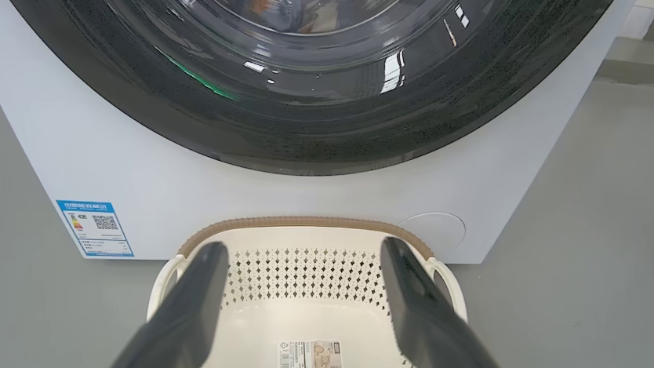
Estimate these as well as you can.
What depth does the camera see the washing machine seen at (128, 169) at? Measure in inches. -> 16.0
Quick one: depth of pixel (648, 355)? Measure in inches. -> 20.3
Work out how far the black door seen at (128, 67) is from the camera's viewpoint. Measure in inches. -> 12.1
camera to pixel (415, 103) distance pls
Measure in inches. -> 13.3
